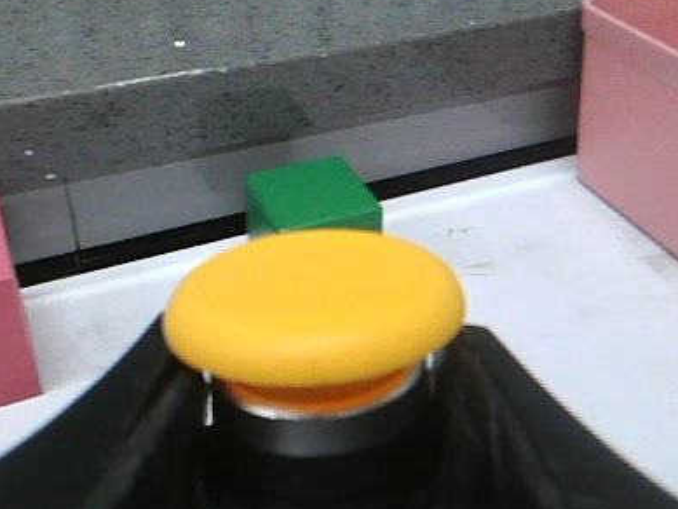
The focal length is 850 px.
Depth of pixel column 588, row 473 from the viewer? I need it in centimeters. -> 8.2 cm
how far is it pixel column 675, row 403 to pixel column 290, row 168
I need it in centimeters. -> 19.0 cm
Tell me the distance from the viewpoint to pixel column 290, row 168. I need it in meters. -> 0.393 m
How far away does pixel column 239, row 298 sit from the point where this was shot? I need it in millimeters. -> 107 mm
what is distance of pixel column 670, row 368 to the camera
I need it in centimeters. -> 36.4 cm
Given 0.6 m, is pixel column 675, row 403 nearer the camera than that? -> yep
